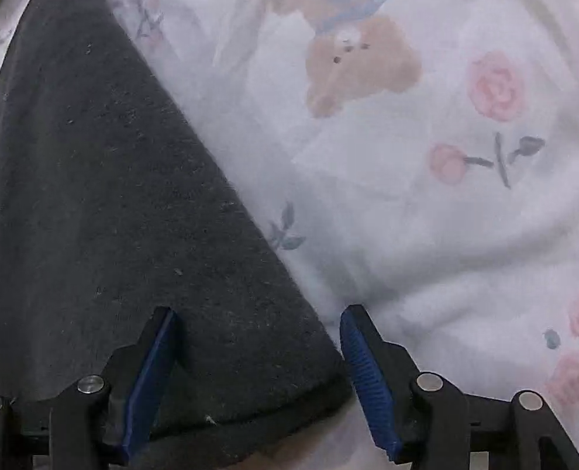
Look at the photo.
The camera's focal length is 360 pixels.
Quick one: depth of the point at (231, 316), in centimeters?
~11 cm

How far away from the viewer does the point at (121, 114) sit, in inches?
~5 in

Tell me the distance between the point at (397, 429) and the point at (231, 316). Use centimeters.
~6 cm

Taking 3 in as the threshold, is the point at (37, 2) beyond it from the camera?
yes

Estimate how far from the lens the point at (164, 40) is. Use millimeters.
~137 mm

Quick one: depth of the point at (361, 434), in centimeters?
~10 cm

